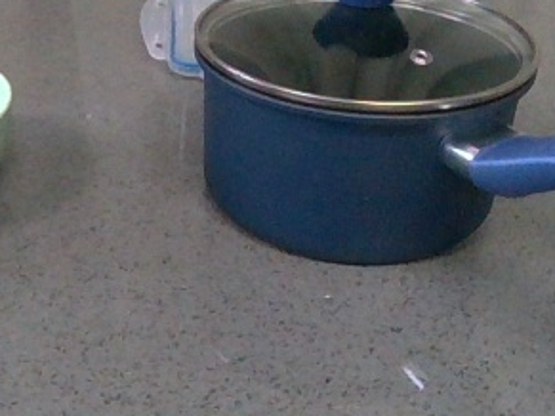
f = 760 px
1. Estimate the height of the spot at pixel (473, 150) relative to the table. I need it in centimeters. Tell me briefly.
Its height is 7.0 cm.
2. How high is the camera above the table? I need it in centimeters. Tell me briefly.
It's 22.0 cm up.
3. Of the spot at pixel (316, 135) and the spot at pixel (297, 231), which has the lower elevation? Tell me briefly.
The spot at pixel (297, 231) is lower.
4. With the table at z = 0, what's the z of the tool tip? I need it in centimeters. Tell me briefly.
I'd estimate 14.9 cm.
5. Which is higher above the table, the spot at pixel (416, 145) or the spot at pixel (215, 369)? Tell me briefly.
It's the spot at pixel (416, 145).
